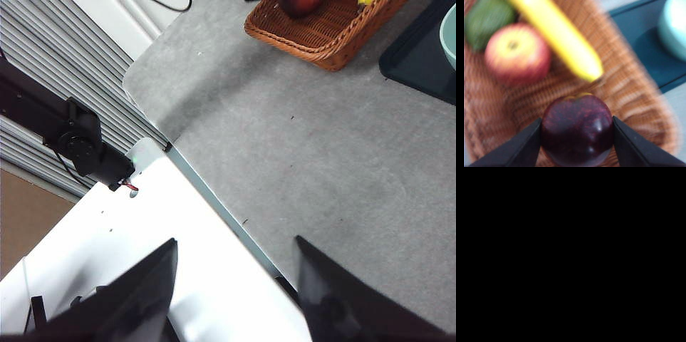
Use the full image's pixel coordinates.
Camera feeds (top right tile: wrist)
Euclidean distance, fingertips → the red-yellow fruit at (516, 53)? around 9.6 centimeters
